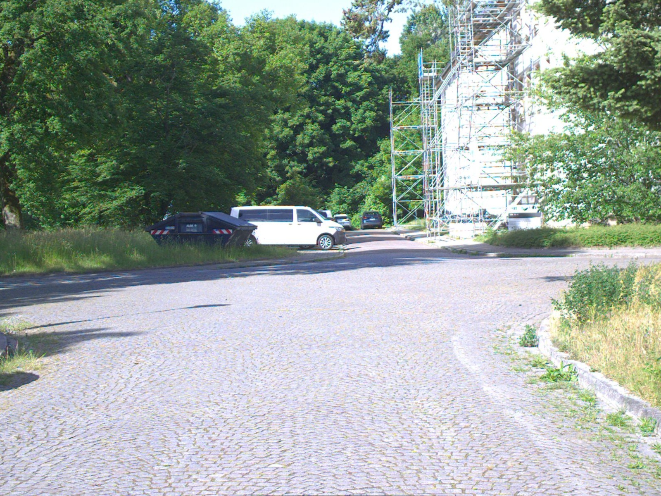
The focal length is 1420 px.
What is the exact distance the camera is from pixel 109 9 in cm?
6255

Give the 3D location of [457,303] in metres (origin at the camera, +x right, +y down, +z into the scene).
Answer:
(2.09, 0.91, 23.33)

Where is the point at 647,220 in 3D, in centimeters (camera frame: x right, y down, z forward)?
(1122, -95, 5002)

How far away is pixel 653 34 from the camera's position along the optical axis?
19910 millimetres

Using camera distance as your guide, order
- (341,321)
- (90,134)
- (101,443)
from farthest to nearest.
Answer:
(90,134)
(341,321)
(101,443)

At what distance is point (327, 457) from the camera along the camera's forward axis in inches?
359

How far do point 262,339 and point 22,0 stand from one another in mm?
44685

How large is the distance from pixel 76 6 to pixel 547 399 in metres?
51.5

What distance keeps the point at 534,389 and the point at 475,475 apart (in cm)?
448

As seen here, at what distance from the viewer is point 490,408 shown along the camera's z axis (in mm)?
11367

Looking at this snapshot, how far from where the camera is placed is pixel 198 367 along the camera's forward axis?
15.2m

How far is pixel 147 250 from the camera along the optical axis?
153 ft

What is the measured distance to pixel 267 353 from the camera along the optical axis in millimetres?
16390

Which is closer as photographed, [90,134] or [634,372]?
[634,372]

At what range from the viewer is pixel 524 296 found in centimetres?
2502

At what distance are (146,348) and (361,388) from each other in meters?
5.45

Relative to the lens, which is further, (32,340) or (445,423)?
(32,340)

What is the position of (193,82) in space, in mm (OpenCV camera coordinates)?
(-7726, -9217, 79639)

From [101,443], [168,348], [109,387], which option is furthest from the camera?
[168,348]

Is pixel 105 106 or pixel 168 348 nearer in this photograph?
pixel 168 348

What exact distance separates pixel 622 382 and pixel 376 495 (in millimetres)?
4941

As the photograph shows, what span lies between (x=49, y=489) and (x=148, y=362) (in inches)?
300

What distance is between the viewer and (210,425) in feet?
35.1
